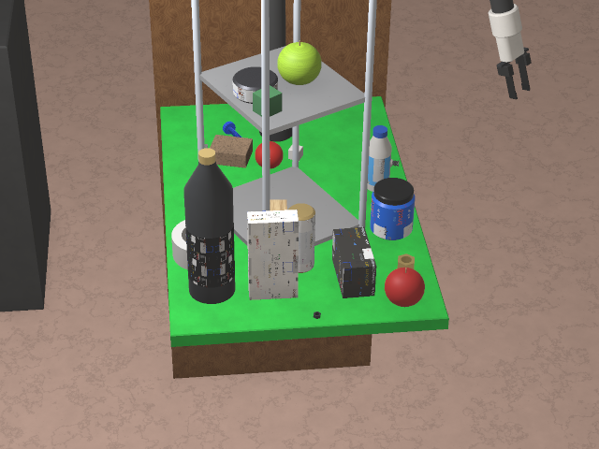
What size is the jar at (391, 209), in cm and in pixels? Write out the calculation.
Actual span ≈ 12.3 cm
Endpoints: (390, 240), (394, 178)
Apparent span = √((394 - 390)² + (240 - 178)²) = 62 px
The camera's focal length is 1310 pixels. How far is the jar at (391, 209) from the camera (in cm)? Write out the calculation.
Depth = focal length · actual span / apparent span = 1310 · 12.3 / 62 = 259.9 cm
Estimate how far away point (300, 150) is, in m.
2.827
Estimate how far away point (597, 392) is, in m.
3.493
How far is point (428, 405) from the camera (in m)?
3.447
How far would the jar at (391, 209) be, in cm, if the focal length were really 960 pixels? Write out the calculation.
Depth = focal length · actual span / apparent span = 960 · 12.3 / 62 = 190.5 cm
